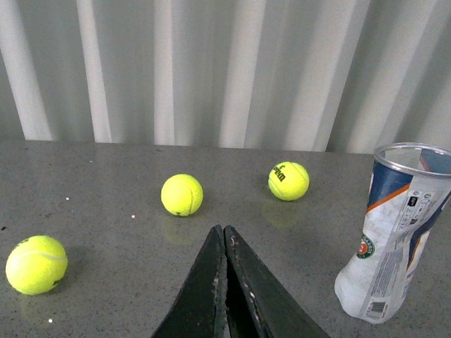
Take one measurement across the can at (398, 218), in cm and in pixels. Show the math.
Real size ≈ 20.4 cm
Edges: (368, 321), (421, 144)
Size in pixels = √((421 − 368)² + (321 − 144)²) = 185 px
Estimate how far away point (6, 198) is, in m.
0.556
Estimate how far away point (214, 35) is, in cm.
63.6
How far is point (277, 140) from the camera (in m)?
0.761
